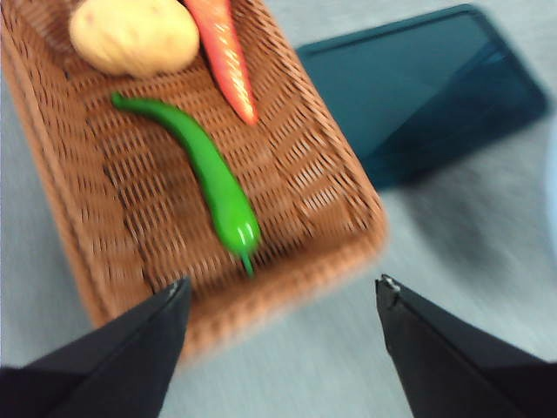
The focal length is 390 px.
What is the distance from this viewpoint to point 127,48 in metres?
0.290

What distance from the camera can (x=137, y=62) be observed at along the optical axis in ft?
0.983

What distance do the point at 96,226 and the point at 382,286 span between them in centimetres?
19.1

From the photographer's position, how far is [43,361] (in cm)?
8.0

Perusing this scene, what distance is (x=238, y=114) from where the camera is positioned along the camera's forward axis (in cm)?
33.3

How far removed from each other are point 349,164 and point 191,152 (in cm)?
11.7

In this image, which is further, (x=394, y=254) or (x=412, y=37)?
(x=412, y=37)

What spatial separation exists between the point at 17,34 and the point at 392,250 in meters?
0.325

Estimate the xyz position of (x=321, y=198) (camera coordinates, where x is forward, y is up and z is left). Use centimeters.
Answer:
(30.8, 0.8, -2.9)

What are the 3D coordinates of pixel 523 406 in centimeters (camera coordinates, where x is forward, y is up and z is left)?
(6.5, -3.2, -3.9)

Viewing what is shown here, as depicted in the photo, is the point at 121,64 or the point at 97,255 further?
the point at 121,64

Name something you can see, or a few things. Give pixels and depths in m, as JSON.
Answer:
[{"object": "wicker basket", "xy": [339, 204], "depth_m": 0.296}, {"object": "green pepper", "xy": [213, 178], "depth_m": 0.286}, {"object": "pale potato", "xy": [136, 36], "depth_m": 0.288}, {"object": "carrot", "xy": [225, 51], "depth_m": 0.319}, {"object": "black tray", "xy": [417, 86], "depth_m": 0.410}]

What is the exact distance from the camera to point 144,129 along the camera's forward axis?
31.9 cm

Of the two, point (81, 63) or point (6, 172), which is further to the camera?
point (81, 63)

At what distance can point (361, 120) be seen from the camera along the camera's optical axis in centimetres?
37.9

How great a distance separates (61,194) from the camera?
0.237 meters

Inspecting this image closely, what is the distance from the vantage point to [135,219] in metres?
0.290

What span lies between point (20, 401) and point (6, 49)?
290 millimetres
